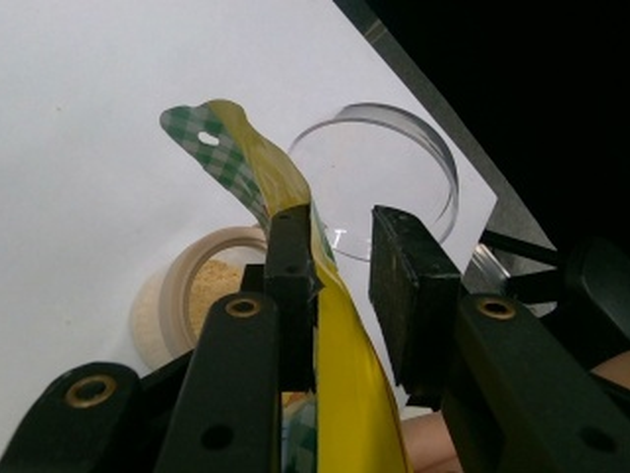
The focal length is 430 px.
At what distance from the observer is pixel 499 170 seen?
1.508 m

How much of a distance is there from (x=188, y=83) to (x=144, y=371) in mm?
208

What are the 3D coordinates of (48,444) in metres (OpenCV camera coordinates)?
(-0.032, 0.025, 0.050)

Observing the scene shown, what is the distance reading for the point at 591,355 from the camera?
0.413 metres

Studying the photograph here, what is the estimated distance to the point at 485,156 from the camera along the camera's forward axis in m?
1.463

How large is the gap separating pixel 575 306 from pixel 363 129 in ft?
1.078

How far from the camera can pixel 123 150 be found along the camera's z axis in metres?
0.281

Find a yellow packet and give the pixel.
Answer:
[345, 393]

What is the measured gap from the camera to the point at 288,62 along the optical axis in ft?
1.240

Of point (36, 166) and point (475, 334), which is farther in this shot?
point (36, 166)

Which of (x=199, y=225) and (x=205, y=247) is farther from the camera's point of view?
(x=199, y=225)

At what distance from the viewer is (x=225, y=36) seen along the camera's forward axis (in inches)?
13.72

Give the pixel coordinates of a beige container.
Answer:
(197, 296)

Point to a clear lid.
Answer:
(384, 178)

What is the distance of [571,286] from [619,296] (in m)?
0.051

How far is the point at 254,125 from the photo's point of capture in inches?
13.52

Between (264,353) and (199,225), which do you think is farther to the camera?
(199,225)

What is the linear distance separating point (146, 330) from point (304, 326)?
0.694 ft

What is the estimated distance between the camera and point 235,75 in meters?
0.345

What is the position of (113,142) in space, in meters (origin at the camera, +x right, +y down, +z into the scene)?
(-0.135, -0.062, 0.279)
